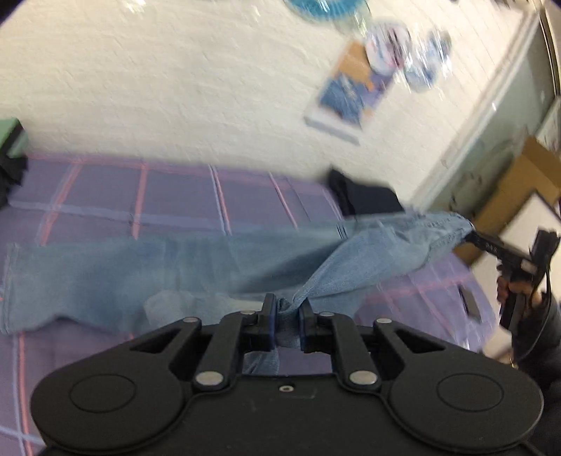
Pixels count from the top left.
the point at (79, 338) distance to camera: 0.19 metres.
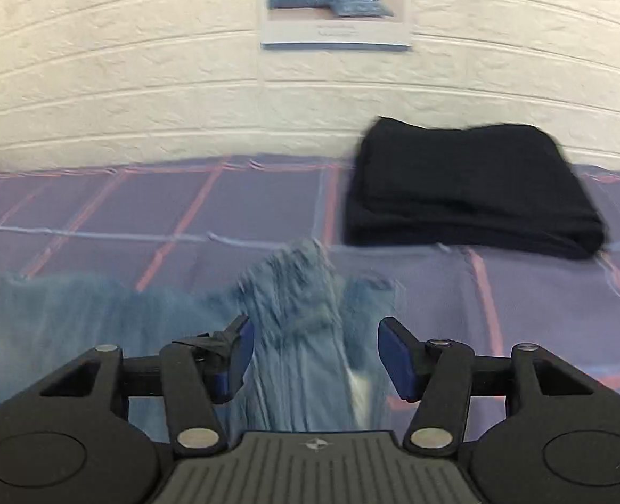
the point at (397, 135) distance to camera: 0.45 metres.
